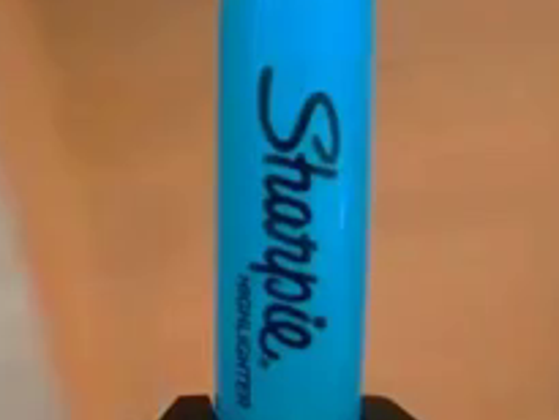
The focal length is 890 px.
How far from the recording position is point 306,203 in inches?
3.48

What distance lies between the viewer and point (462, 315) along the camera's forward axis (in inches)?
9.96

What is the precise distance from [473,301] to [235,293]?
17.4cm

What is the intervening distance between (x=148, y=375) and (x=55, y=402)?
26 millimetres

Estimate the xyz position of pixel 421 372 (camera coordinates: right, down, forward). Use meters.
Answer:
(0.040, 0.047, 0.254)

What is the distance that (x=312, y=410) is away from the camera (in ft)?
0.292

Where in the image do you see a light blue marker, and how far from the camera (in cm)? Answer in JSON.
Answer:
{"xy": [282, 203], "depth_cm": 8.8}

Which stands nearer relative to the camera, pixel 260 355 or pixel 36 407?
pixel 260 355

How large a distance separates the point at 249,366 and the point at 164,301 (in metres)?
0.144

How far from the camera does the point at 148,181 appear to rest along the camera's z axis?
8.73 inches

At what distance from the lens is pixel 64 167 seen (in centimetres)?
21.5

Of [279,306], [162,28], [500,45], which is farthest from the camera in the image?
[500,45]

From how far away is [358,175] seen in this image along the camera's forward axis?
9.1 cm

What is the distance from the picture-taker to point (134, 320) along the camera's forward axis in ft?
0.752

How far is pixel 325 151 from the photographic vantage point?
8.9cm

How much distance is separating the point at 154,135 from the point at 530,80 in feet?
0.328

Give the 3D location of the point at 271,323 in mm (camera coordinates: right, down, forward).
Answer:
(-1, 11, 89)
